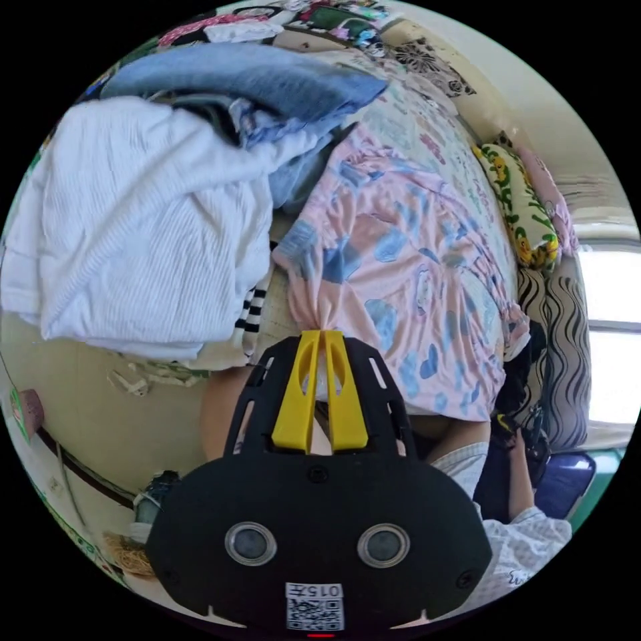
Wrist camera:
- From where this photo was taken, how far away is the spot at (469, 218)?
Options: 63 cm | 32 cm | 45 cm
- 32 cm
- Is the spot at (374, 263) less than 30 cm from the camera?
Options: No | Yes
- Yes
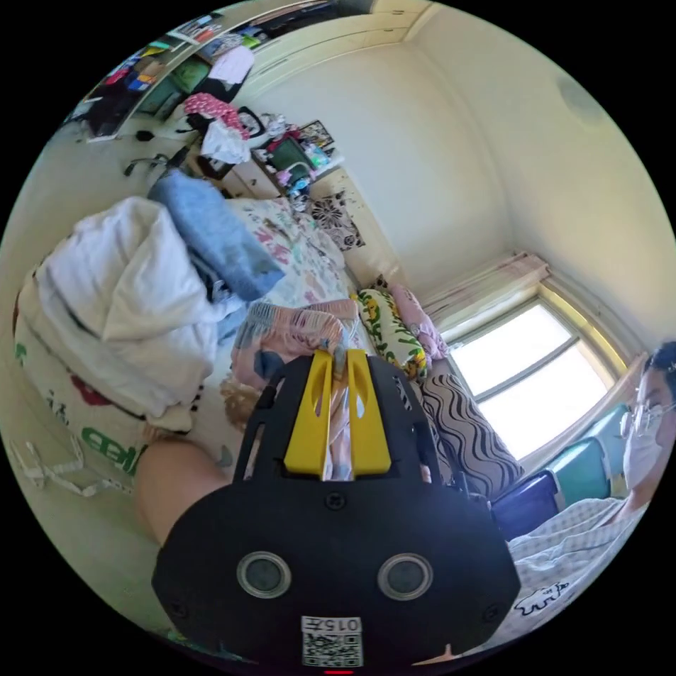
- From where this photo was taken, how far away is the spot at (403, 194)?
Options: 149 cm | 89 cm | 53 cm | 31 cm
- 149 cm
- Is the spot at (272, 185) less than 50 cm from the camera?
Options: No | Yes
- No
